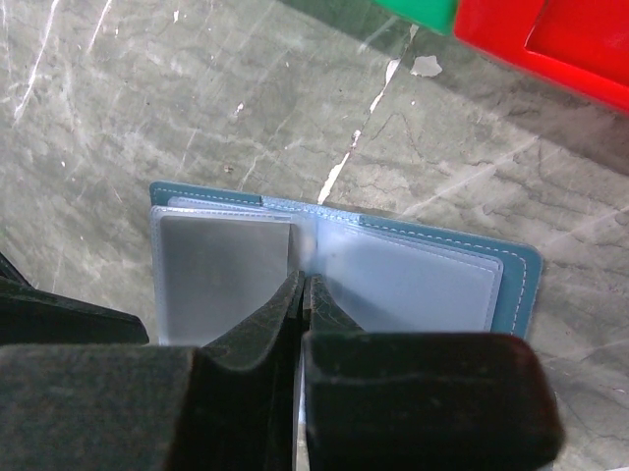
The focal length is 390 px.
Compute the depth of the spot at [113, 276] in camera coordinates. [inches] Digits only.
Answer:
8.9
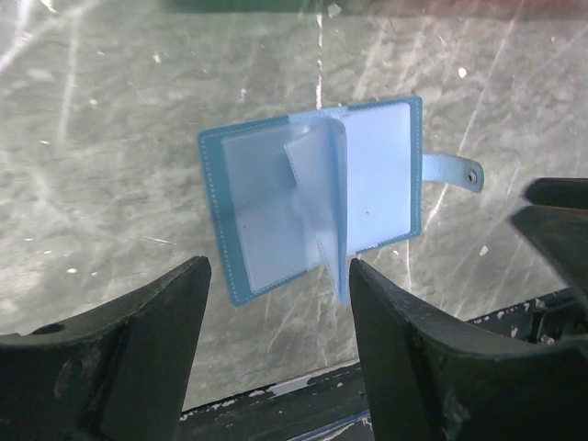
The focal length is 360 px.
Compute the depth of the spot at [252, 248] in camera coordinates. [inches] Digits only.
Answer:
9.2
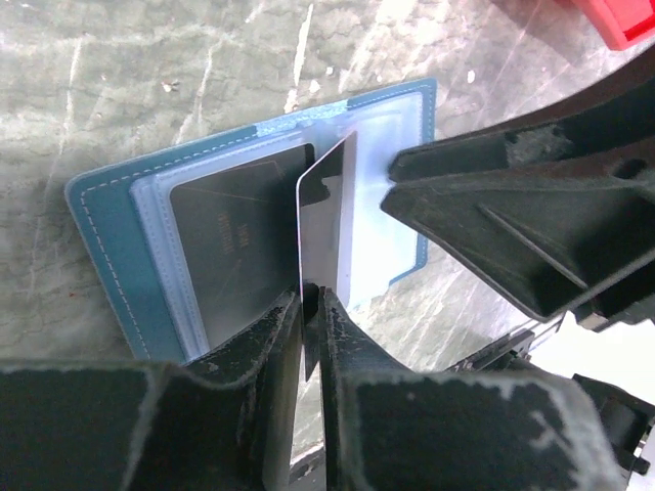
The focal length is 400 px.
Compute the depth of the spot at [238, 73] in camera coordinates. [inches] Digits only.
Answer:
4.8
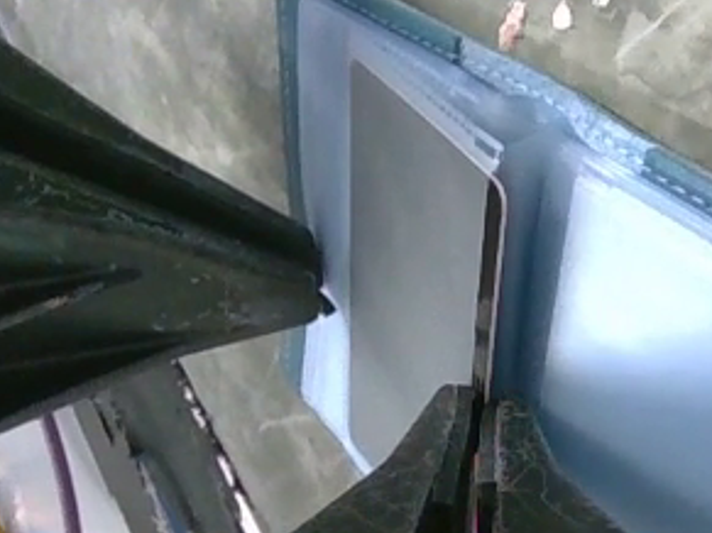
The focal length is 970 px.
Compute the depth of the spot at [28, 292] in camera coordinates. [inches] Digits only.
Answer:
7.1
